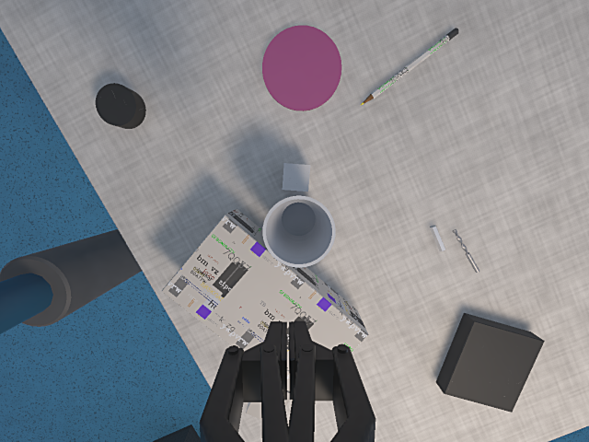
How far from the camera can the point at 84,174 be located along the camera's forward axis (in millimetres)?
1145

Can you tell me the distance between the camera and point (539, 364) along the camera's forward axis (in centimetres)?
37.5

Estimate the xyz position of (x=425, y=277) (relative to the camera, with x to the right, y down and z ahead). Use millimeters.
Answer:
(164, 71, 359)

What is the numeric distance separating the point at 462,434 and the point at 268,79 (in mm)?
522

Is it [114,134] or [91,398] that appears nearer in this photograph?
[114,134]

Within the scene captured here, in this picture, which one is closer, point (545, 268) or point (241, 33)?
point (241, 33)

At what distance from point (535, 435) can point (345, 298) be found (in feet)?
1.071

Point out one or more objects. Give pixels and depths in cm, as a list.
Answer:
- coaster [302,68]: 32.0 cm
- cup [298,231]: 34.7 cm
- box [258,291]: 30.0 cm
- pencil [412,64]: 31.6 cm
- cube [295,177]: 31.3 cm
- cap [121,106]: 31.1 cm

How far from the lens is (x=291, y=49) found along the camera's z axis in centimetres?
31.7

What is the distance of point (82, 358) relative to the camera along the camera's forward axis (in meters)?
1.265

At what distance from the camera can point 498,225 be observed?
348 millimetres

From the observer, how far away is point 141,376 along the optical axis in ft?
4.183

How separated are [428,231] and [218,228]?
24.7 cm

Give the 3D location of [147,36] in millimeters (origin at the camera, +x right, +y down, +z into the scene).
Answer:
(-163, -205, 320)

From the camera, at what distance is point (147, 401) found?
1294 millimetres

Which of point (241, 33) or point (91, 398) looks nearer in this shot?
point (241, 33)

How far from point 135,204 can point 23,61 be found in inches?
7.81

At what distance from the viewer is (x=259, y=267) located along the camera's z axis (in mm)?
296
